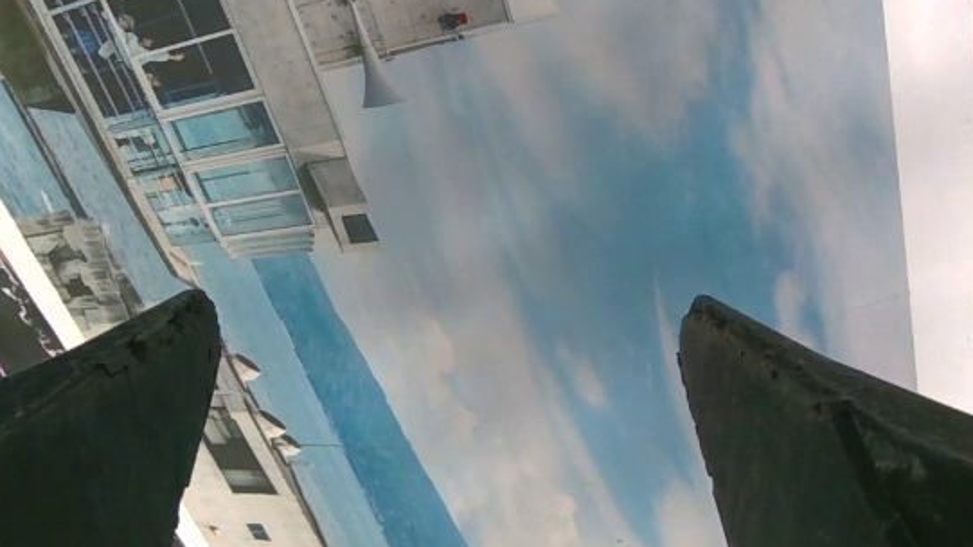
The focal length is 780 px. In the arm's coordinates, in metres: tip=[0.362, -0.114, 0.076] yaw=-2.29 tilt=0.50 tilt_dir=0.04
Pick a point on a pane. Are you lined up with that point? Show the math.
Pane: pixel (279, 213)
Spot straight below the gripper: (523, 186)
Gap right in the picture ≈ -0.072 m
Gap up in the picture ≈ -0.023 m
Picture right, in the arm's axes = (cos(yaw), sin(yaw)) = (cos(-2.29), sin(-2.29)) = (-0.659, -0.752)
Picture up, in the arm's axes = (-sin(yaw), cos(yaw)) = (0.752, -0.659)
Move = gap right × picture right + gap up × picture up = -0.072 × (-0.659, -0.752) + (-0.023) × (0.752, -0.659) = (0.030, 0.069) m
New position = tip + move = (0.362, -0.114) + (0.030, 0.069) = (0.392, -0.045) m
Length of the move = √(0.030² + 0.069²) = 0.075 m
Lined up (within 0.02 m)? 0.075 ≥ 0.02, so no
